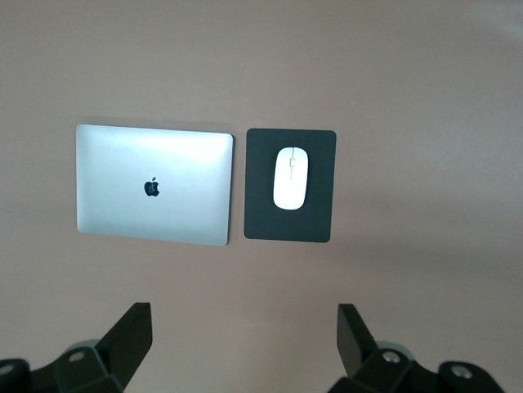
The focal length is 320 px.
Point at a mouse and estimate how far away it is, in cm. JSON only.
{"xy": [291, 171], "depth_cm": 57.0}
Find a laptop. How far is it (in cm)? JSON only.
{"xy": [149, 183], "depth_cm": 60.3}
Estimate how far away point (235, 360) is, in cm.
64.6
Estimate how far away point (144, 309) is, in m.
0.14
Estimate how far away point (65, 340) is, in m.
0.67
